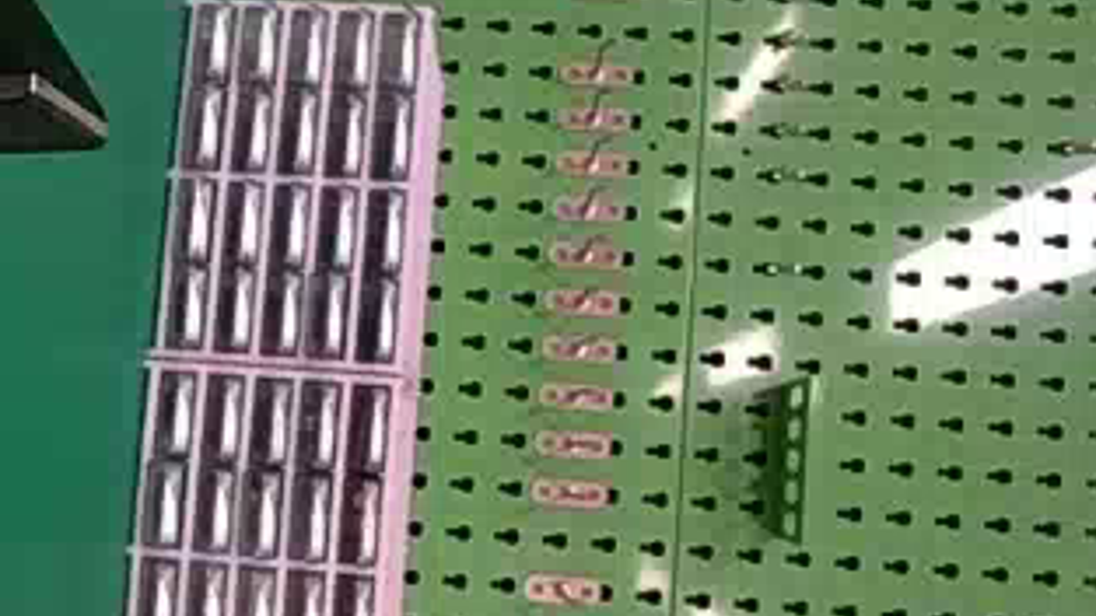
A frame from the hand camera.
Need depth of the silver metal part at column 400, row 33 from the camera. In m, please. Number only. 0.67
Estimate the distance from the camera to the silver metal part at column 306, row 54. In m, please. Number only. 0.66
